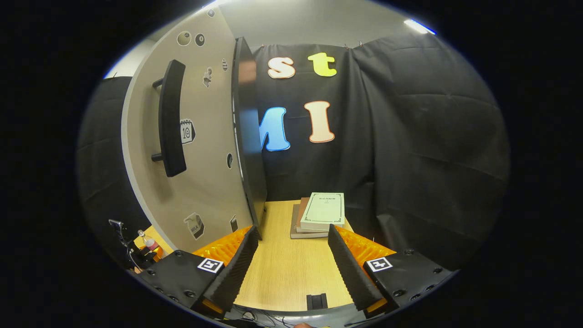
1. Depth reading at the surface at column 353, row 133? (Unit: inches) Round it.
The surface at column 353, row 133 sits about 31in away.
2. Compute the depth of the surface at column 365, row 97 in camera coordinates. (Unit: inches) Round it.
About 28in.
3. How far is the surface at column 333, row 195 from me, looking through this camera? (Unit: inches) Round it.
Maybe 25in.
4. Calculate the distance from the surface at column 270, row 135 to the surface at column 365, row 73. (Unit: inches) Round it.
~29in
